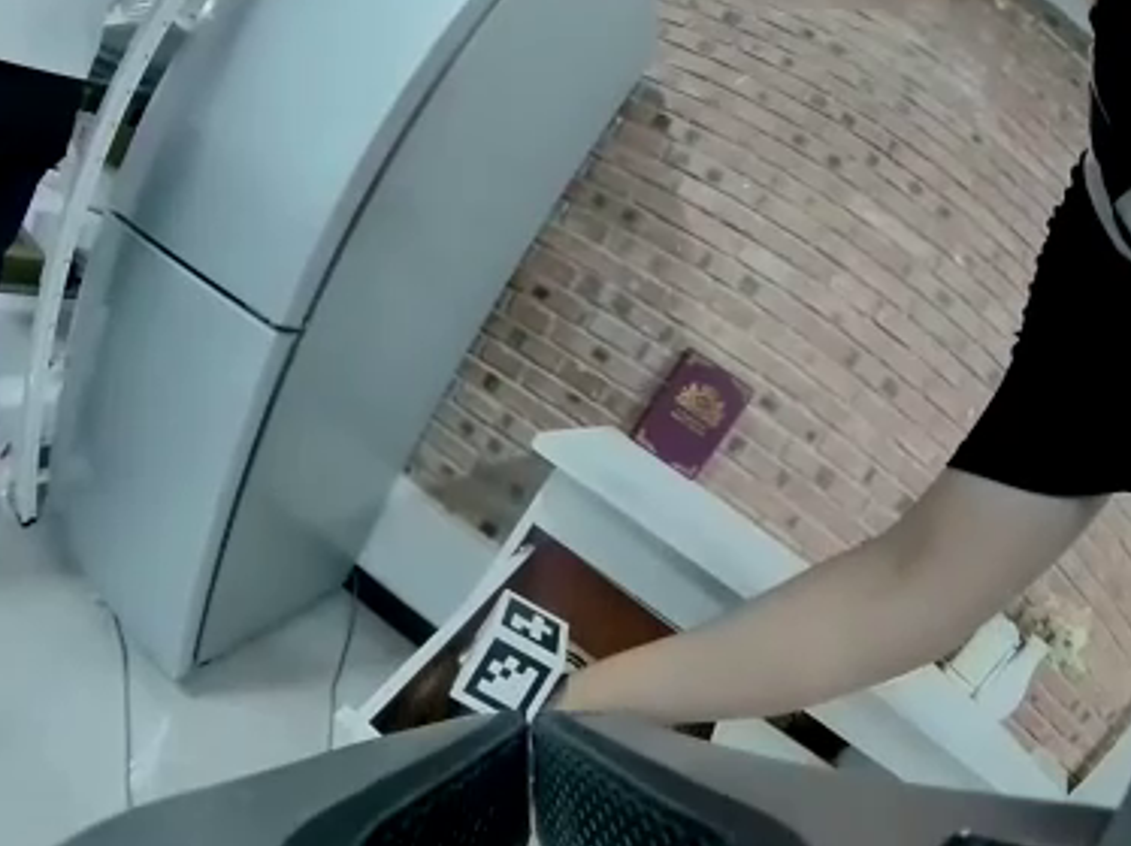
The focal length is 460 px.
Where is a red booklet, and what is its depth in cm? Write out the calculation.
Position in the image: (690, 409)
Edges: (654, 388), (727, 437)
Apparent size = √((727 − 654)² + (437 − 388)²) = 88 px
True size ≈ 17.4 cm
Distance from the camera = focal length × true size ÷ apparent size = 460 × 17.4 ÷ 88 = 91.0 cm
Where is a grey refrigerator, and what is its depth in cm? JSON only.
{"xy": [300, 234], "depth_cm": 43.2}
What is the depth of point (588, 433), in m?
0.635
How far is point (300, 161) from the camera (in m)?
0.416
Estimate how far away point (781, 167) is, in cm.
76.3
